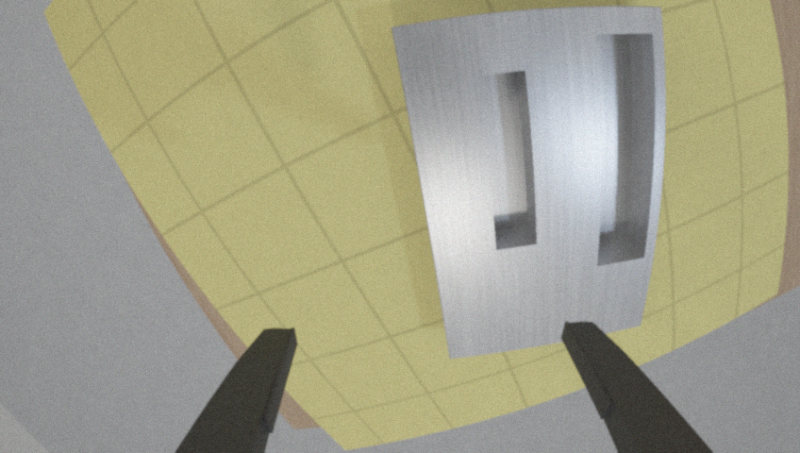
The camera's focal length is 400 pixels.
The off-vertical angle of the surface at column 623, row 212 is 89°.
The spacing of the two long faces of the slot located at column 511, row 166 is 19 mm.
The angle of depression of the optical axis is 63°.
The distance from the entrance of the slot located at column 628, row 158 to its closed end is 22 mm.
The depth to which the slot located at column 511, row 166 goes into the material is 18 mm.
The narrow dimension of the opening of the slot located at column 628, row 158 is 27 mm.
